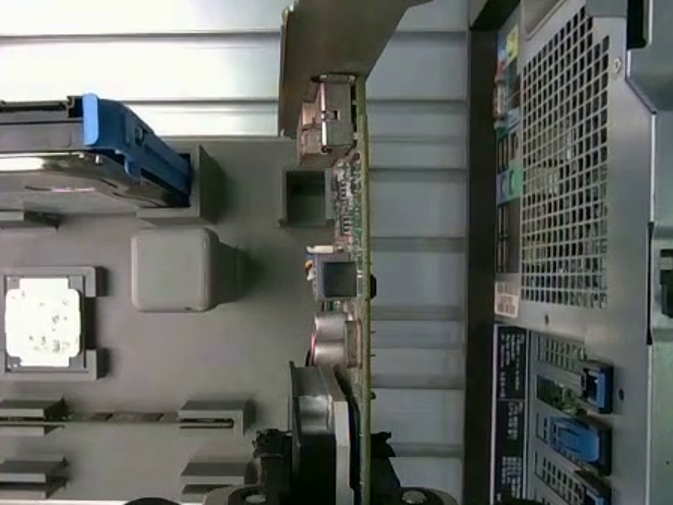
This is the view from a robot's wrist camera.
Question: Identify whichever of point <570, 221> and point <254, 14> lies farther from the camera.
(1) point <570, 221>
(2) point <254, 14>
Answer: 2

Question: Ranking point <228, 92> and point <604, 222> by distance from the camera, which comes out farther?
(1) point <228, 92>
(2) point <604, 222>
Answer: 1

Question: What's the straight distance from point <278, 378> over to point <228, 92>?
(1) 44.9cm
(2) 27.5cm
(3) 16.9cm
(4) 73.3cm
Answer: 3

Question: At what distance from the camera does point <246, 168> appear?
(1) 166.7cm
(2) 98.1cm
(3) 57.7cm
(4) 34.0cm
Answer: 4

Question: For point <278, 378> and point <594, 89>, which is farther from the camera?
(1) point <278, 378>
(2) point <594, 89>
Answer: 1

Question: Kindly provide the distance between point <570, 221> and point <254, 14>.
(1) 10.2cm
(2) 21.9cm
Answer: 2

